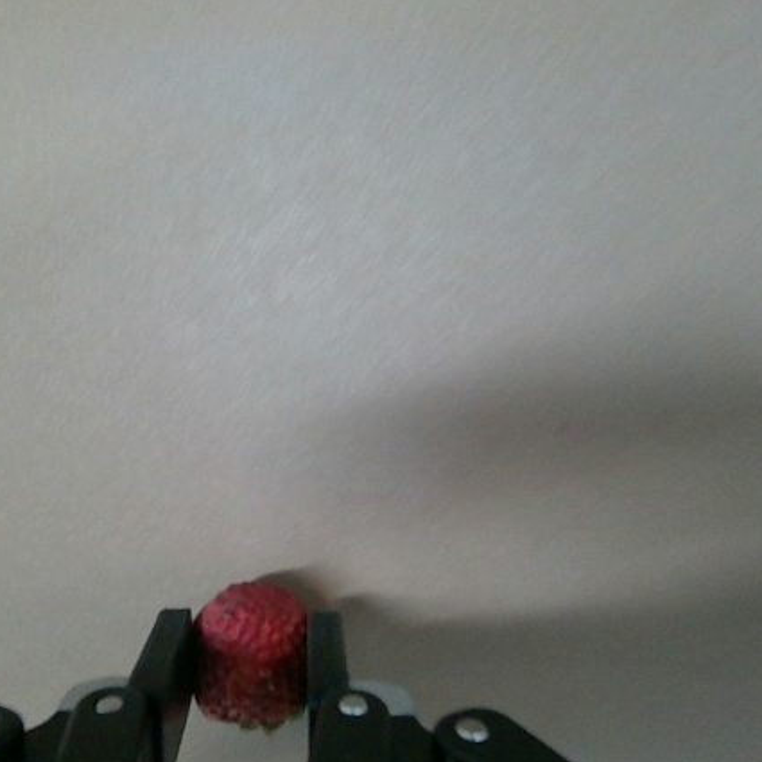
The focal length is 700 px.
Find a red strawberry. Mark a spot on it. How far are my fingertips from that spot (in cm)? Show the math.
Where the fingertips would meet: at (252, 653), depth ≈ 16.4 cm
Red strawberry: at (251, 630), depth ≈ 14.6 cm
Ahead = object depth − fingertip depth = 14.6 − 16.4 = -1.8 cm
Right of the fingertips ≈ 0.1 cm
Down from the fingertips ≈ -1.2 cm
Total distance = √(ahead² + right² + down²) = √((-1.8)² + 0.1² + (-1.2)²) = 2.2 cm
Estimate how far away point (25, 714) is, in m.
0.198
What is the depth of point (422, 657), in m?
0.164
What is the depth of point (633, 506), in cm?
14.9
